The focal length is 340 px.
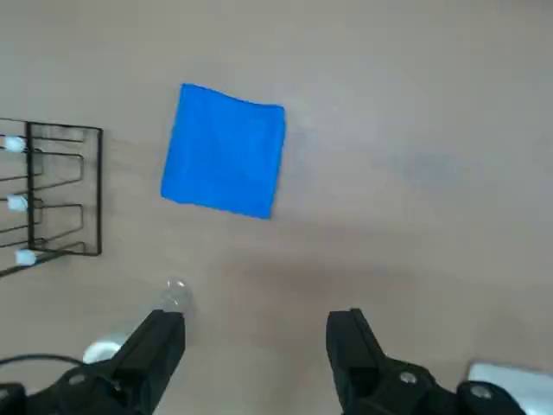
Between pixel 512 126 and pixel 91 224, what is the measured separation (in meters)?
0.737

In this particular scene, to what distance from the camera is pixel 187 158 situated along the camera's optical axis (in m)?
0.551

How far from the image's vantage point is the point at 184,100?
0.532 meters

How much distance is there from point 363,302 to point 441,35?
17.92 inches

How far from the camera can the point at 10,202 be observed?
50.5cm

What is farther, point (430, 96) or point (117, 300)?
point (117, 300)

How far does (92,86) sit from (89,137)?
8.6cm

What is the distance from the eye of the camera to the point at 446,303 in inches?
22.86

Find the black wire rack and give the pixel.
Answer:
[52, 194]

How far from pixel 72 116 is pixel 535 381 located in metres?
0.900

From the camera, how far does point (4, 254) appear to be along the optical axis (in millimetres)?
618

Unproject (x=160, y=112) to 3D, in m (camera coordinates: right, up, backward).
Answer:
(-0.201, 0.167, -0.564)

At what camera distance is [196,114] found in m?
0.537

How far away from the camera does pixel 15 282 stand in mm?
627

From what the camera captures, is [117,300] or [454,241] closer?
[454,241]

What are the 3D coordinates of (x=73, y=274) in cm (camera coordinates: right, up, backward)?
(-38.2, -11.8, -61.7)

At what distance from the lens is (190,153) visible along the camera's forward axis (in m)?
0.550
